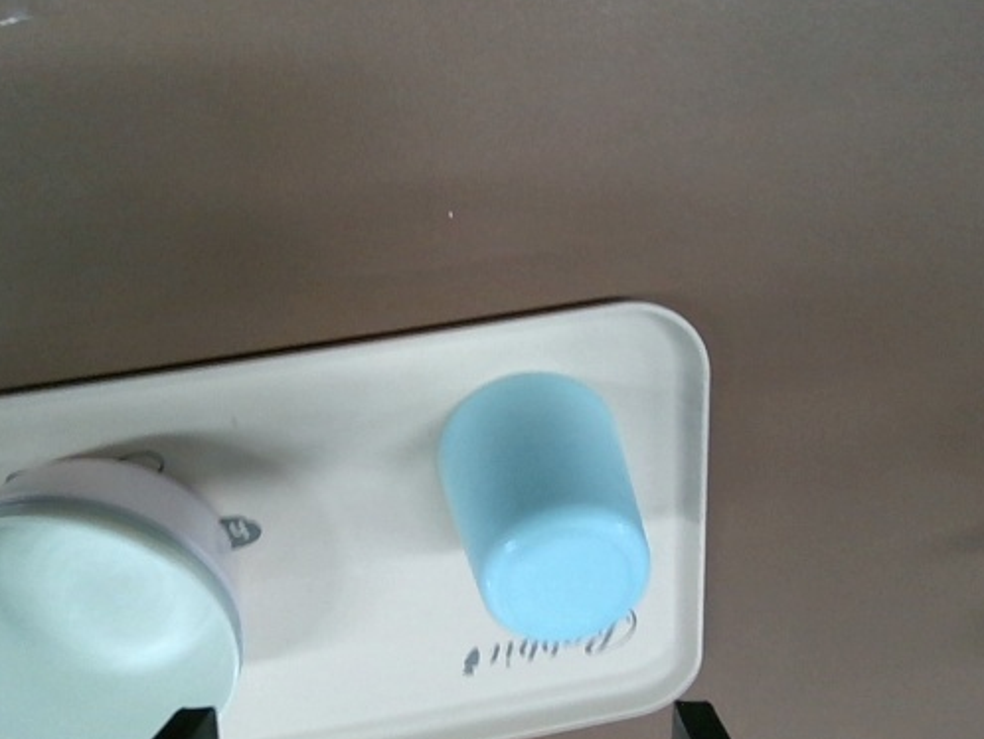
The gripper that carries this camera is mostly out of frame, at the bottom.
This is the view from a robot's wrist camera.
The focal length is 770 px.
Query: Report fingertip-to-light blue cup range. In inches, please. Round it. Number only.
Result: 4
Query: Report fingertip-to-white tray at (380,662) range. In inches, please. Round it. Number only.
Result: 8
